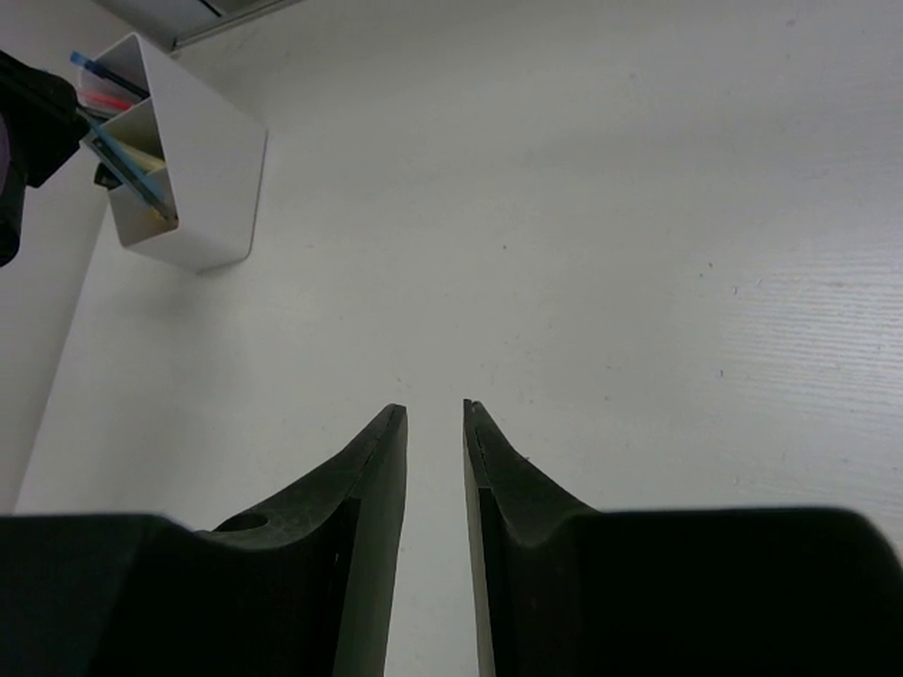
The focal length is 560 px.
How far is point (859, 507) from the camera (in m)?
0.239
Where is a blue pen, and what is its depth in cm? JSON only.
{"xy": [79, 59], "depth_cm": 46.6}
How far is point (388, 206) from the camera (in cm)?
43.3
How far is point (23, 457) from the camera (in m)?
0.656
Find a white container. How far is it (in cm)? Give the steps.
Location: (212, 147)
Opposite edges: (178, 66), (197, 270)
Apparent size = √((197 - 178)² + (270 - 66)²) = 205 px
Actual size ≈ 17.5 cm
Depth = focal length · actual size / apparent size = 560 · 17.5 / 205 = 47.8 cm
